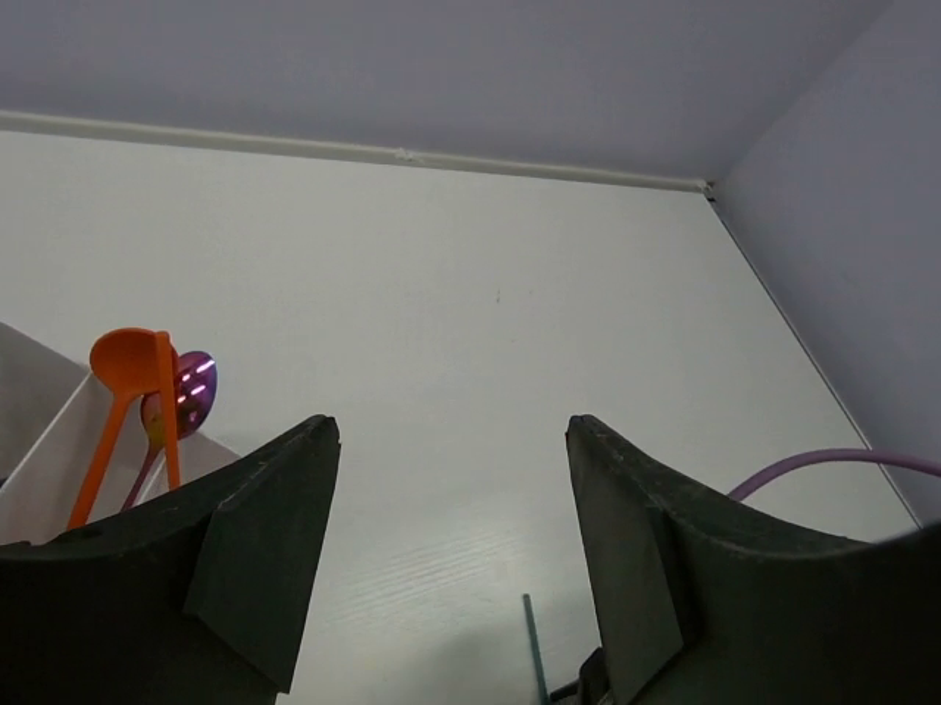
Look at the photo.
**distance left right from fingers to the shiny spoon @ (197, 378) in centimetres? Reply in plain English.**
Just about 14.7 cm left.

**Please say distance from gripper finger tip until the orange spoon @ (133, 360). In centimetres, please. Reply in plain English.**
I'd put it at 22.4 cm.

